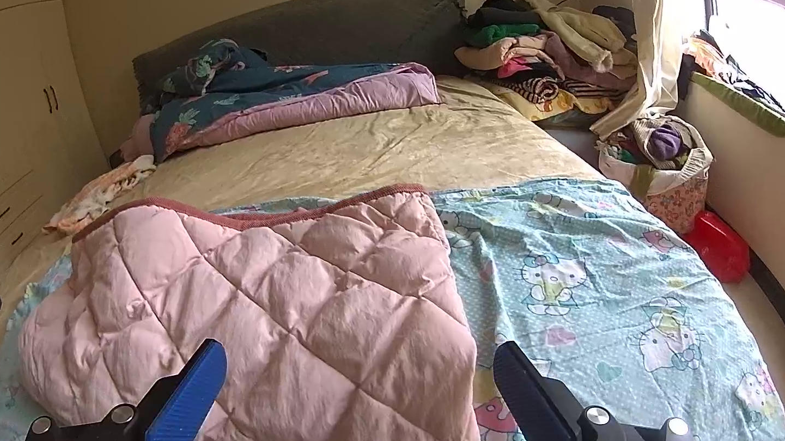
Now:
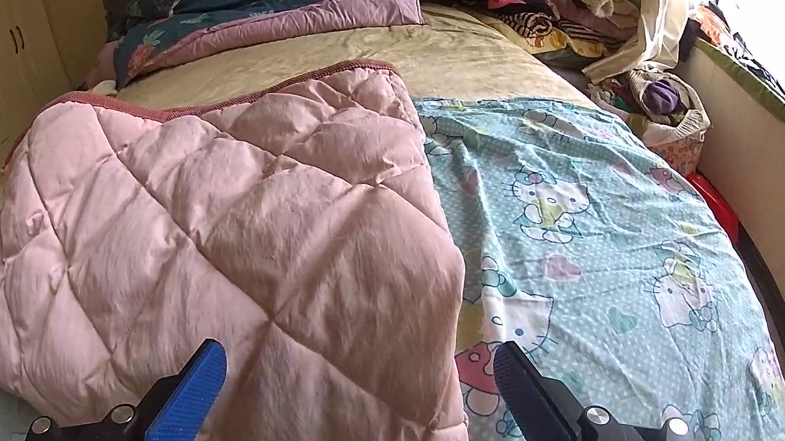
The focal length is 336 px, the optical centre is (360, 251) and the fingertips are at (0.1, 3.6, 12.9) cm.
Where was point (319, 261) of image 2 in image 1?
[388, 351]
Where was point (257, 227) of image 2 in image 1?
[345, 330]
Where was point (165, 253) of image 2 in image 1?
[271, 344]
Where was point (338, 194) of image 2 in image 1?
[395, 305]
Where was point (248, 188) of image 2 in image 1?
[329, 298]
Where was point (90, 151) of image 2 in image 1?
[180, 253]
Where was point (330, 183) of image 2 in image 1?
[388, 296]
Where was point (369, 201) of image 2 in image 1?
[416, 311]
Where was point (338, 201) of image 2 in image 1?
[396, 311]
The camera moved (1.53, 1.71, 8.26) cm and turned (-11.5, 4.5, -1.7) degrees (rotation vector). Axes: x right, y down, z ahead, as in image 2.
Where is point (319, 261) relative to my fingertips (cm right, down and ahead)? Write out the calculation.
In image 1: (388, 351)
Lens distortion: small
Without the rotation = (388, 351) rotated by (11.5, -4.5, 1.7) degrees = (359, 281)
Parallax in x = 359 − 319 = 40 px
Pixels from centre = 359 − 360 = -1 px
Depth = (focal length × move right − pixels from centre × move ahead) / parallax = (336 × 1.53 − (-1) × 8.26) / 40 = (514.08 − (-8.26)) / 40 = 522.34 / 40 = 13.1 cm
Right of the camera = (x − centre x) × depth / focal length = (319 − 360) × 13.1 / 336 = -1.6 cm
Down from the camera = (y − centre y) × depth / focal length = (261 − 251) × 13.1 / 336 = 0.4 cm
Offset = (right, down, depth) − fingertips = (-1.6, 0.4, 13.1) − (0.1, 3.6, 12.9) = (-1.7, -3.2, 0.2) cm
Between the fingers? no
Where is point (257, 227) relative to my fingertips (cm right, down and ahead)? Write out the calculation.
In image 1: (345, 330)
Lens distortion: small
Without the rotation = (345, 330) rotated by (11.5, -4.5, 1.7) degrees = (318, 261)
Parallax in x = 318 − 257 = 61 px
Pixels from centre = 318 − 360 = -42 px
Depth = (focal length × move right − pixels from centre × move ahead) / parallax = (336 × 1.53 − (-42) × 8.26) / 61 = (514.08 − (-346.92)) / 61 = 861 / 61 = 14.1 cm
Right of the camera ≈ -4.5 cm
Down from the camera ≈ -1.1 cm
Offset = (right, down, depth) − fingertips = (-4.5, -1.1, 14.1) − (0.1, 3.6, 12.9) = (-4.6, -4.7, 1.2) cm
Between the fingers? no
